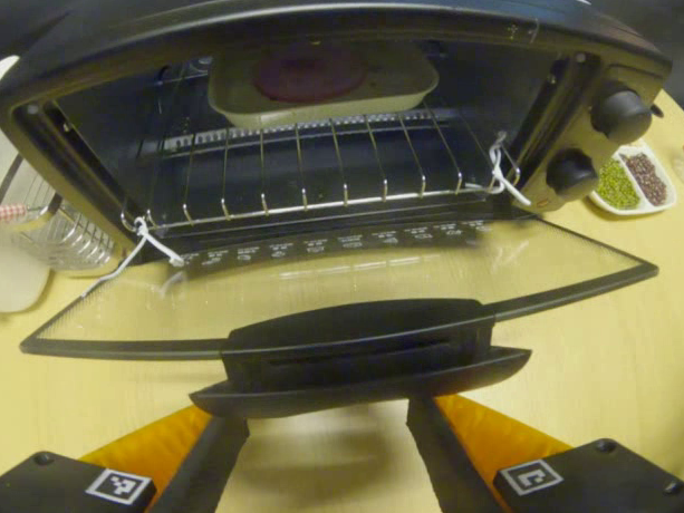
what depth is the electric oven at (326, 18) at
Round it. 4 in
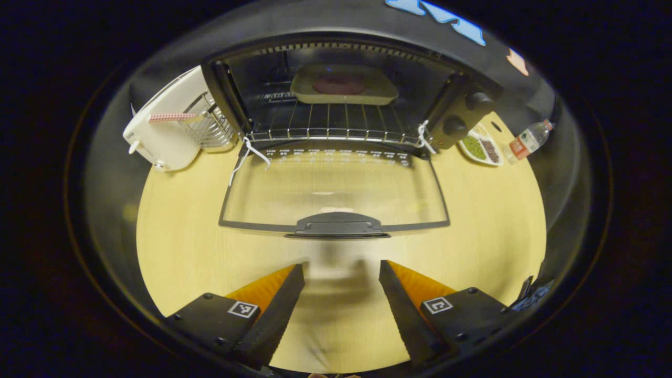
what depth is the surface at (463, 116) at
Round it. 6 in
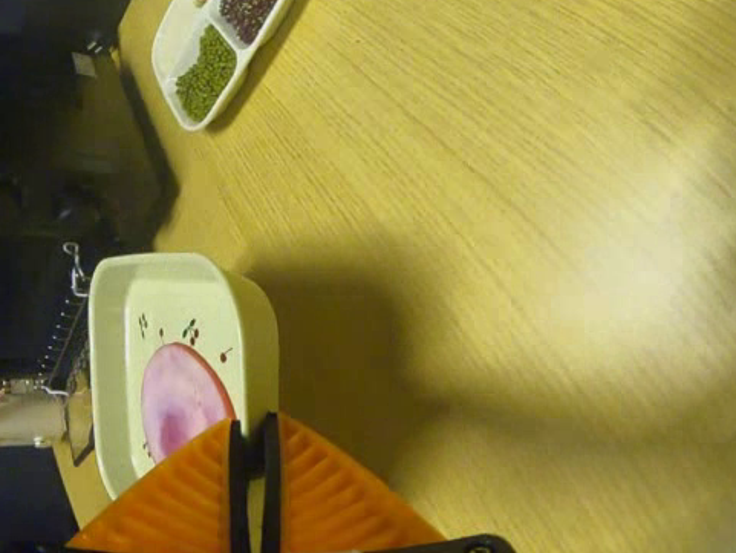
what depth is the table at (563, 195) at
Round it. 6 in
